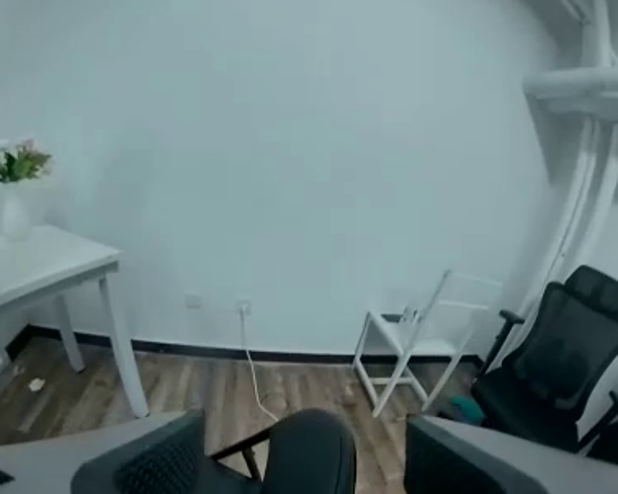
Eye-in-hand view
In camera coordinates, pixel (437, 257) has a depth of 139 cm.
Weighing pixel (386, 77) against pixel (129, 408) for camera distance, the nearer is pixel (129, 408).
From where the picture was taken, pixel (313, 156) is about 111 cm away.
The depth at pixel (383, 143) is 115 cm.
From the viewpoint of this photo, pixel (488, 203) is 136 cm away.
From where the picture was taken, pixel (296, 161) is about 111 cm away.
